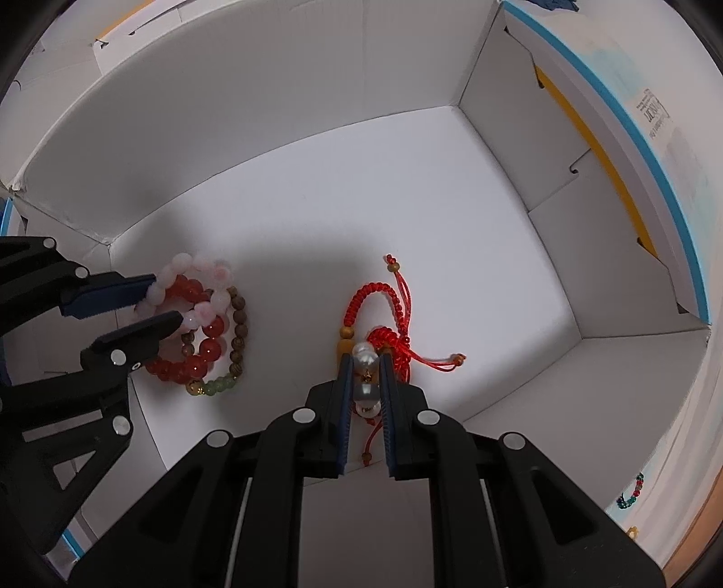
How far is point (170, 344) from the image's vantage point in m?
0.147

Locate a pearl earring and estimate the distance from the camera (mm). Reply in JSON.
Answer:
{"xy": [365, 357], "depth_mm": 125}

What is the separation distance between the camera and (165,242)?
0.162 metres

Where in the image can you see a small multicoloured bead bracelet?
[630, 495]

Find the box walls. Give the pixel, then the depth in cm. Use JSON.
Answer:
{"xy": [271, 90], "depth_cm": 12.7}

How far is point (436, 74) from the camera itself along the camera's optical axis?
0.155 meters

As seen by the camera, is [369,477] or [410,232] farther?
[410,232]

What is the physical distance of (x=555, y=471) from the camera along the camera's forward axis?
4.8 centimetres

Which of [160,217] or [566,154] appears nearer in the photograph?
[566,154]

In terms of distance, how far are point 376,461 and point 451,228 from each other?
157 millimetres

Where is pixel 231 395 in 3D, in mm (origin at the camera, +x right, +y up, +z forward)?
(-86, -62, 151)

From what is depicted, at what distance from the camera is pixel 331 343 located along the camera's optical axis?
161 mm

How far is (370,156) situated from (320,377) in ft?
0.499

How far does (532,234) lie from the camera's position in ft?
0.594

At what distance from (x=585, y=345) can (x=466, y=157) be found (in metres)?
0.169

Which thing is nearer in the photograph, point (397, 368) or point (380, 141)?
point (397, 368)

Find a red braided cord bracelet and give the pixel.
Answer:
(384, 312)

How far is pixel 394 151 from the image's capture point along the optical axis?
183 millimetres

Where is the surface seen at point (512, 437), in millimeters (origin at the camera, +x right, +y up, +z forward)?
(40, -40, 64)

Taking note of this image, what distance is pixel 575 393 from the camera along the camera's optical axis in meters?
0.116

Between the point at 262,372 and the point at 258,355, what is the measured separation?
0.010 m
